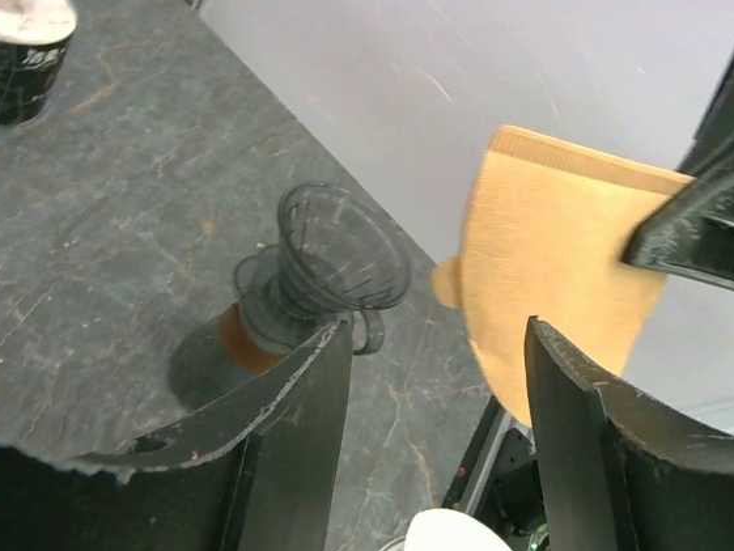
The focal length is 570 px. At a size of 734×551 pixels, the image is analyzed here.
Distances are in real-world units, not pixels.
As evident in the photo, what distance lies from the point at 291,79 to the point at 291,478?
827mm

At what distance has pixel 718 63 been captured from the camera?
1.944ft

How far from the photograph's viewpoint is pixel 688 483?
0.160 ft

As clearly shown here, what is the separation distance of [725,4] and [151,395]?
69.4 centimetres

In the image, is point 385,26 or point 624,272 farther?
point 385,26

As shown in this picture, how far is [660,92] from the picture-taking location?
633mm

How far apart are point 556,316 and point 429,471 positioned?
430mm

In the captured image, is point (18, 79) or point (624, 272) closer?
point (624, 272)

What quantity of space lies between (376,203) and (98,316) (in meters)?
0.435

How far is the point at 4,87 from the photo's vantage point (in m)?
0.495

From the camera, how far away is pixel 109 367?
46.8cm

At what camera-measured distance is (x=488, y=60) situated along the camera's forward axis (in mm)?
714

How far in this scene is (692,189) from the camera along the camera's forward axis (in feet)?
0.617

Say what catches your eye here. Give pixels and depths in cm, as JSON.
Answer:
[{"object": "filter", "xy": [547, 275], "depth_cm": 19.5}]

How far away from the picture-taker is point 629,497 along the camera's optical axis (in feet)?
0.213

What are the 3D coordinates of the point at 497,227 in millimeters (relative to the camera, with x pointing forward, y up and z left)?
(192, 17, -46)

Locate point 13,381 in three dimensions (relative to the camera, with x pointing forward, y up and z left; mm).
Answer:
(425, -73, 241)

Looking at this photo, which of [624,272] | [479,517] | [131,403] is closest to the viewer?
[624,272]
